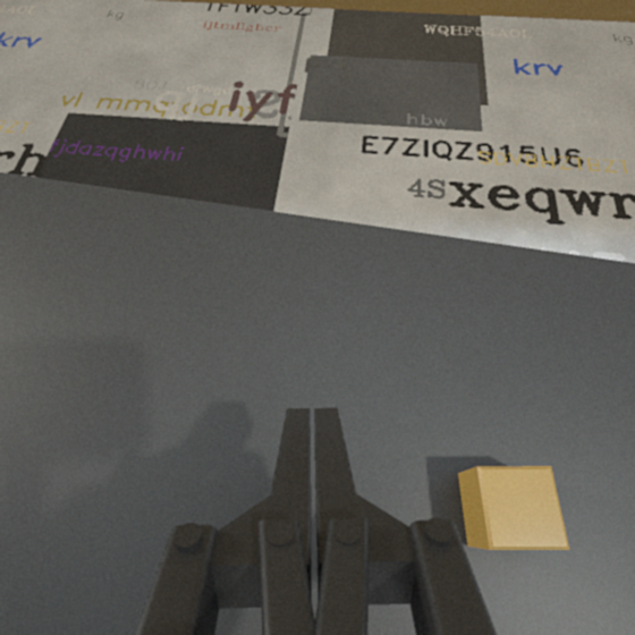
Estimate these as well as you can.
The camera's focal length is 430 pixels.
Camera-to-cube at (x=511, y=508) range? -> 5.3 in
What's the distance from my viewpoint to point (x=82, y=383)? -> 7.0 in
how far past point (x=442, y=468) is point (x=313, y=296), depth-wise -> 1.3 in
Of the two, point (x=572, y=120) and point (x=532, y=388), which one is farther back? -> point (x=572, y=120)
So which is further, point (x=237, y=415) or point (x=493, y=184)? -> point (x=493, y=184)
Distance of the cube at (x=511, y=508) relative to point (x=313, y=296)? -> 4.3 in
